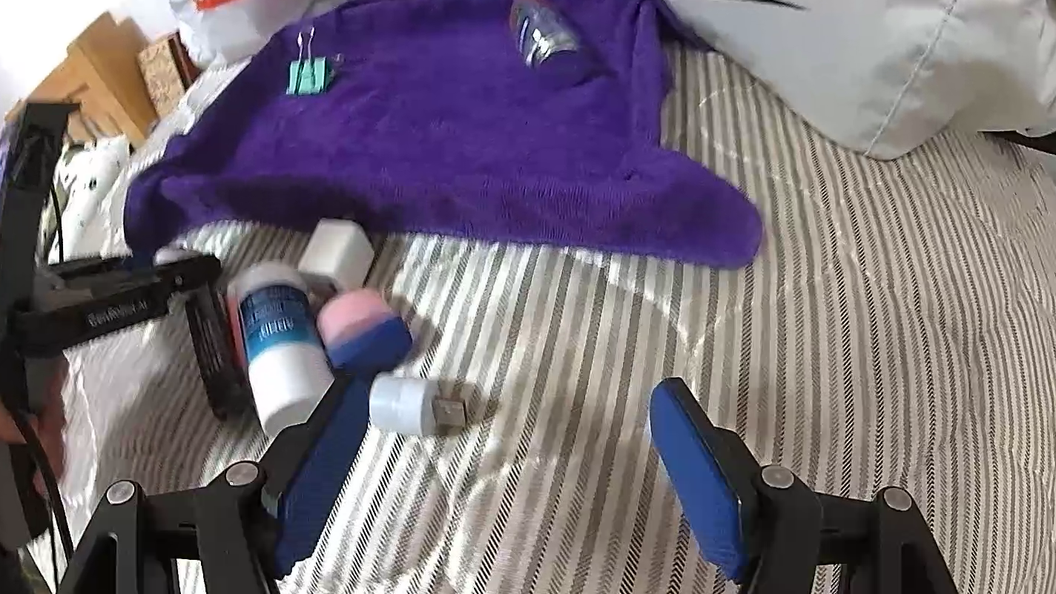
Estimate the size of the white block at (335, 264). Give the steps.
Physical span ≈ 3.9 cm
Edge pixels: (319, 300), (355, 223)
Span in pixels = √((355 − 319)² + (300 − 223)²) = 85 px
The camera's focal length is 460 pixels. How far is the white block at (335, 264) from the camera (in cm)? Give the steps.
Depth = focal length × physical span ÷ span in pixels = 460 × 3.9 ÷ 85 = 21.1 cm
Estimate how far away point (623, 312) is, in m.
0.180
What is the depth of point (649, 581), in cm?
12.1
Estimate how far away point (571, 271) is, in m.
0.195
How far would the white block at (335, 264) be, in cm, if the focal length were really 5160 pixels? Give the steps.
Depth = focal length × physical span ÷ span in pixels = 5160 × 3.9 ÷ 85 = 236.8 cm
